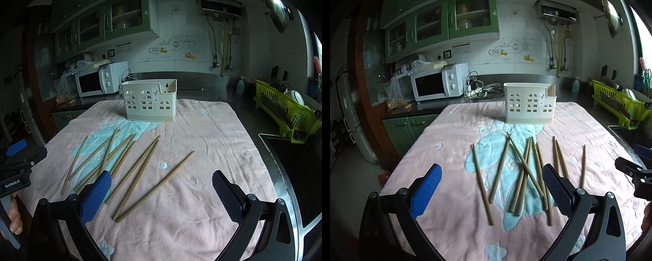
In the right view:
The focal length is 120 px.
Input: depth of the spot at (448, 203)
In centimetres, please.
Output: I'd estimate 20.5 cm.
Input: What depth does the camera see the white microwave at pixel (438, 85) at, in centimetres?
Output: Estimated at 83.6 cm.
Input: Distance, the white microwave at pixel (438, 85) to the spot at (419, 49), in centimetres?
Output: My estimate is 41.1 cm.
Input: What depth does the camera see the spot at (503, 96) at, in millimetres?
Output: I'd say 828 mm.
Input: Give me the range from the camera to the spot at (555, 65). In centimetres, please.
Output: Depth: 99.7 cm.
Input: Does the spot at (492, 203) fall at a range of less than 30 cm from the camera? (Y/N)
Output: Y.
